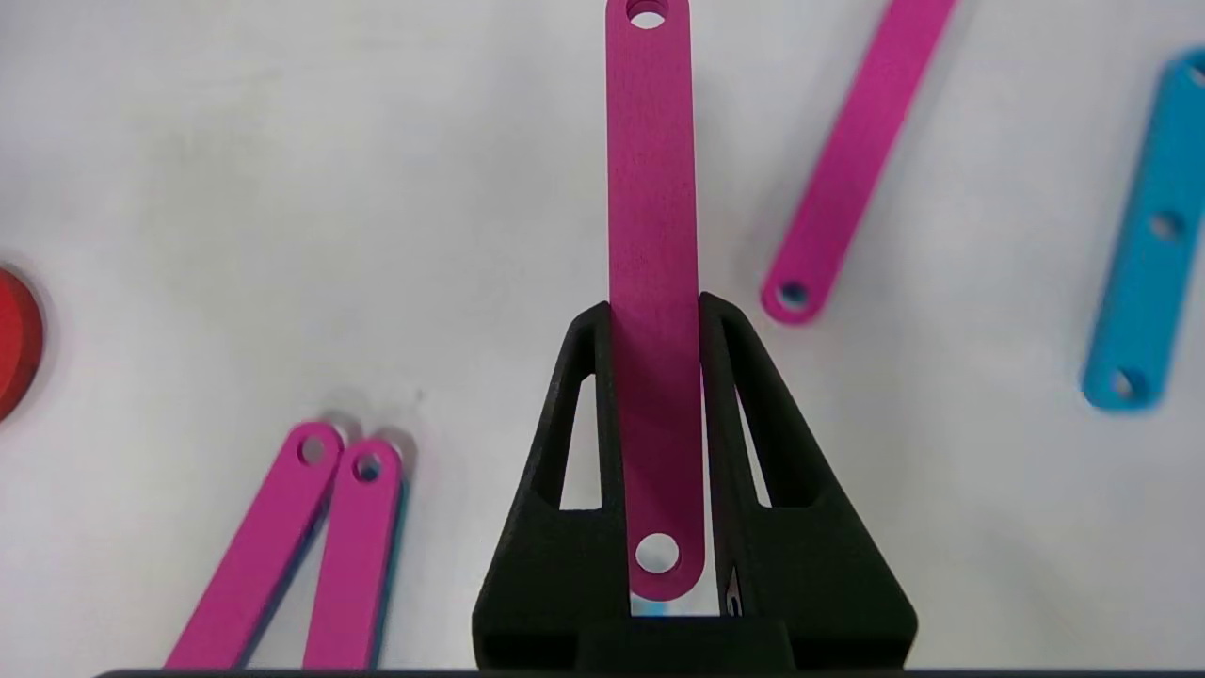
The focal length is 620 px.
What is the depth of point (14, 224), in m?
0.233
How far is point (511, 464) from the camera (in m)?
0.195
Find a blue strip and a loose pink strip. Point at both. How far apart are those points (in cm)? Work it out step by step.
Blue strip: pixel (1144, 245), depth ≈ 17.9 cm
Loose pink strip: pixel (851, 160), depth ≈ 18.5 cm
Difference across the image ≈ 8.8 cm
Depth difference = 18.5 − 17.9 = 0.6 cm
Total distance = √(difference across the image² + depth difference²) = √(8.8² + 0.6²) = 8.8 cm
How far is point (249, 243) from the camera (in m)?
0.220
